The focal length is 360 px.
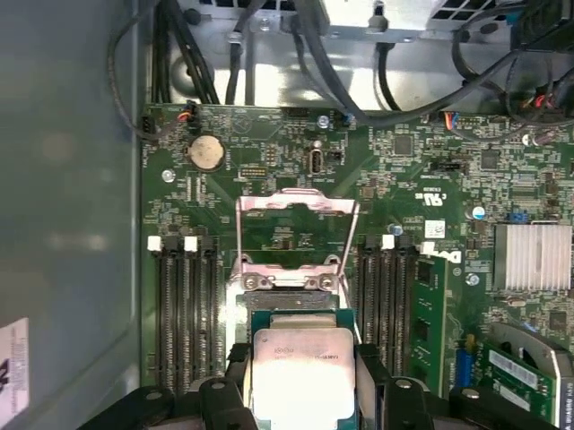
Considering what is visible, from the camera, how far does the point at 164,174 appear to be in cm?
21.6

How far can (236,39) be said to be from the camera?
8.98 inches

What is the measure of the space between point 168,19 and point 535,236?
0.889 feet

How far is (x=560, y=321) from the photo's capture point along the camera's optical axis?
235mm

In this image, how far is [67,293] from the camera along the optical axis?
0.140 meters

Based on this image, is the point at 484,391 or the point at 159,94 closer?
the point at 484,391

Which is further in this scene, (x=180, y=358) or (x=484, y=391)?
(x=180, y=358)

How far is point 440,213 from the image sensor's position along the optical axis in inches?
8.99

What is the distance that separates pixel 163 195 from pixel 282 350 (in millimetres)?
122

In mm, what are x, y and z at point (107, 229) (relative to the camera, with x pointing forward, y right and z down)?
(176, -88, 5)

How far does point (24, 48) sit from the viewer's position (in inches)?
4.38

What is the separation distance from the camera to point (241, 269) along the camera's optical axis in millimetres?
211

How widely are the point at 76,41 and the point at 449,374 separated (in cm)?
27.5

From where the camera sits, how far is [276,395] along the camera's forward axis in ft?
0.484

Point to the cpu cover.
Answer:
(296,202)

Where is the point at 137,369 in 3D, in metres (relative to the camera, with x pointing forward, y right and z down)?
(0.218, -0.091, 0.093)

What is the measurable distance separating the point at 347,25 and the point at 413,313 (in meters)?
0.166

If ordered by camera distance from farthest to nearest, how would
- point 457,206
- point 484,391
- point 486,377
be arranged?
point 457,206, point 486,377, point 484,391
